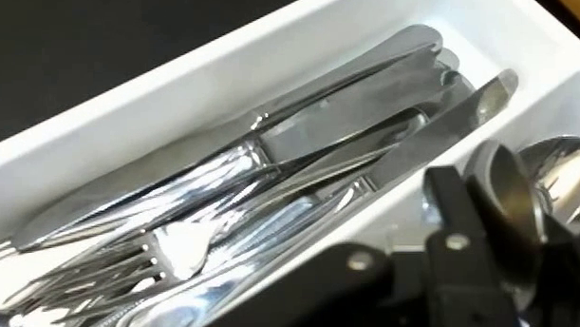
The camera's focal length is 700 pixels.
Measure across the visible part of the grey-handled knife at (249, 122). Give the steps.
Real size: about 22.1 cm
Edge pixels: (12, 246), (431, 28)
Apparent size = sqrt((431 - 12)^2 + (246 - 28)^2) = 472 px
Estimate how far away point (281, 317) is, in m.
0.10
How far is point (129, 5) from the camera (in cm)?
35.0
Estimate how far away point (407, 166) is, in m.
0.31
